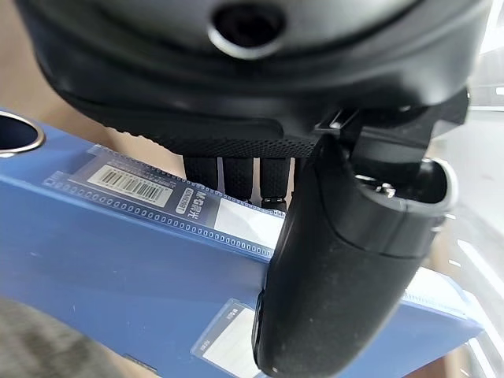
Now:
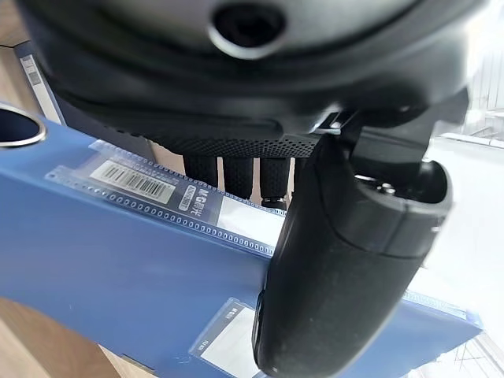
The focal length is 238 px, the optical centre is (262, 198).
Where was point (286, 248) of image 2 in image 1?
on the gripper
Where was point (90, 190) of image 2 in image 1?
moved
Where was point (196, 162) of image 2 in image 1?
on the gripper
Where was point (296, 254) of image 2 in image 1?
on the gripper
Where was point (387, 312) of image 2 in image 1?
on the gripper
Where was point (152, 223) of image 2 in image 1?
moved
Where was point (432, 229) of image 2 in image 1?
on the gripper
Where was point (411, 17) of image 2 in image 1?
on the gripper
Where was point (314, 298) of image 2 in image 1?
on the gripper
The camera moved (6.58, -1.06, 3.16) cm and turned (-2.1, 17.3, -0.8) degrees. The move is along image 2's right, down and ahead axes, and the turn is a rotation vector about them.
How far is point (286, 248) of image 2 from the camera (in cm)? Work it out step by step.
In image 1: it moves with the camera, so can't triangulate
Estimated depth ≈ 6.7 cm
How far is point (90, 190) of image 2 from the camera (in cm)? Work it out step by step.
In image 1: it moved, so can't triangulate
Estimated depth ≈ 8.9 cm
